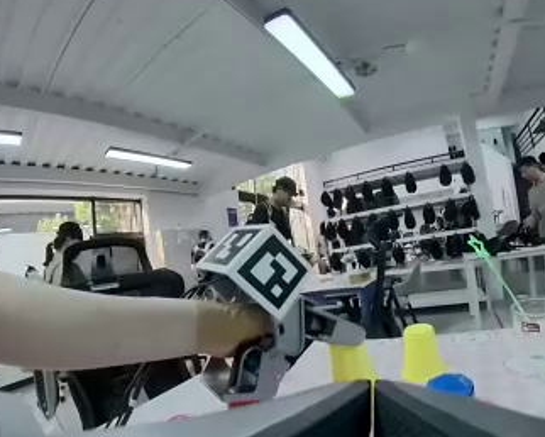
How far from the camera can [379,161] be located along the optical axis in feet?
21.375

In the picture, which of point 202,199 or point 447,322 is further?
point 202,199

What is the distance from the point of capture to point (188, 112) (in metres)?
3.227

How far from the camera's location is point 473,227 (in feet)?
7.466

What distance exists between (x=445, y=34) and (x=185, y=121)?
3102 millimetres

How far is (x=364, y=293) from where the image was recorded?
2039 millimetres

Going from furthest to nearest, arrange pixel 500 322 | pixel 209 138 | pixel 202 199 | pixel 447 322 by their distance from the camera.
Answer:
1. pixel 202 199
2. pixel 209 138
3. pixel 447 322
4. pixel 500 322

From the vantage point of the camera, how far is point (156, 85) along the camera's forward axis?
8.710ft

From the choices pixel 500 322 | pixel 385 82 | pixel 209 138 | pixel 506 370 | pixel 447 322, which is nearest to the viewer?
pixel 506 370

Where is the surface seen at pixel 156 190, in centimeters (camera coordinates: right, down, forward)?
(-221.3, -54.7, 512.3)

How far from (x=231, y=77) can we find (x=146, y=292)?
7.966ft

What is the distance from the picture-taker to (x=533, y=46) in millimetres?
1551

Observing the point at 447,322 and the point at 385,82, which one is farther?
the point at 385,82

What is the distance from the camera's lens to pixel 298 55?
189.5cm

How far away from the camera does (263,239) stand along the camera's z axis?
0.777ft

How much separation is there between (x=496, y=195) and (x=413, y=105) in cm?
286.7

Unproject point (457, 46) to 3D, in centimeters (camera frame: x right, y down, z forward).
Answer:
(167.1, -186.3, 192.8)

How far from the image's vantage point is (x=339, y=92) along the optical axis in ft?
7.801

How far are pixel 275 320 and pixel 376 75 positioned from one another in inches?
123.56

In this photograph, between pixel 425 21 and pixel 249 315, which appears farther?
pixel 425 21

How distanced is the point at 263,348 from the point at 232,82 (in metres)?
2.977

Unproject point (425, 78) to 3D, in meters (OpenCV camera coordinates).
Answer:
(1.666, -1.764, 2.538)

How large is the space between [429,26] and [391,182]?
1.750 m
